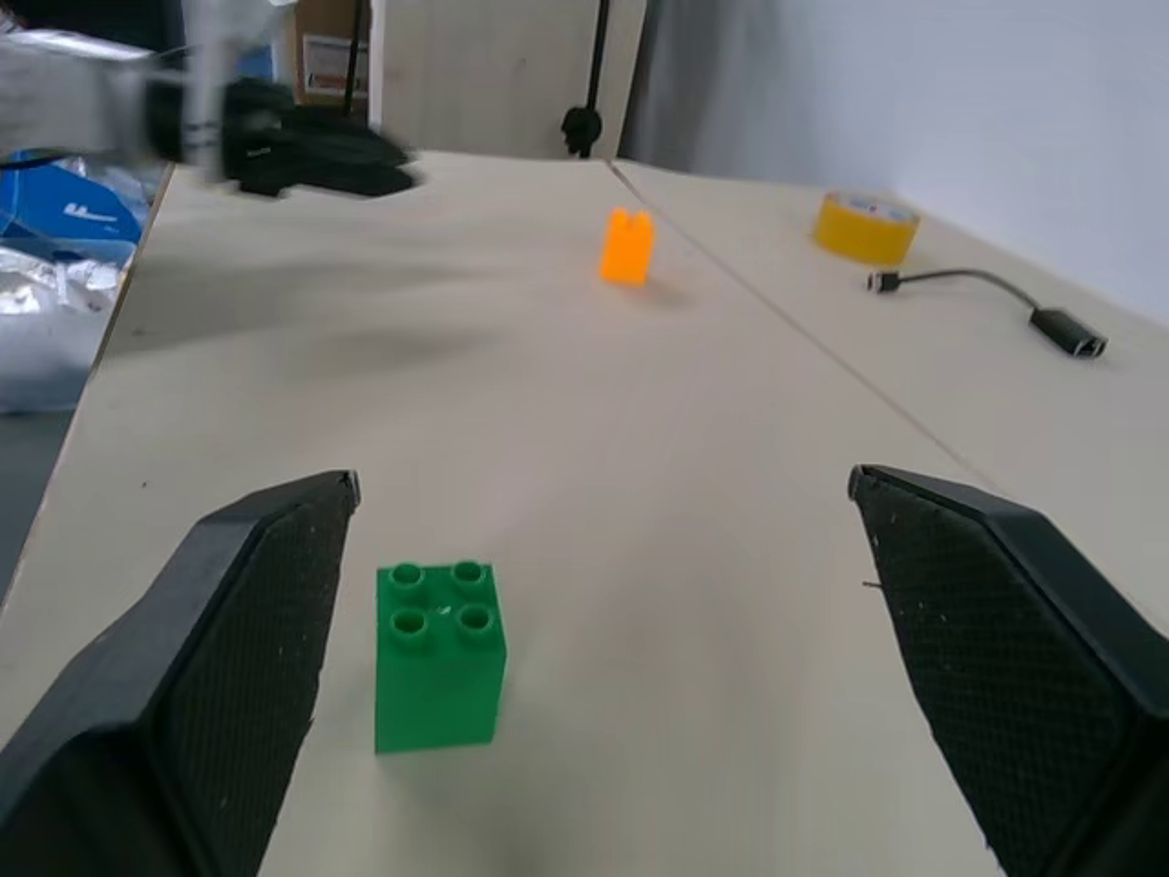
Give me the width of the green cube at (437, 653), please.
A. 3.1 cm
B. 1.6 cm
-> A
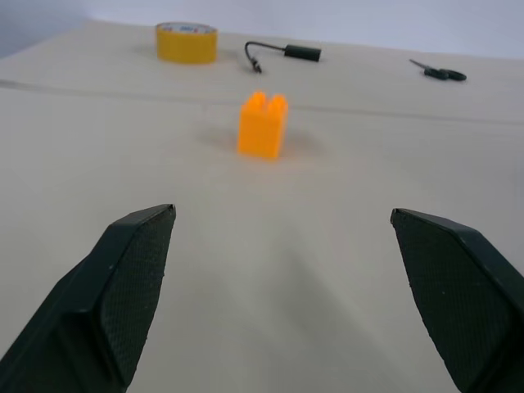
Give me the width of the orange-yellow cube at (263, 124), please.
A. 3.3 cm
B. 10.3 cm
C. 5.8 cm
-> A
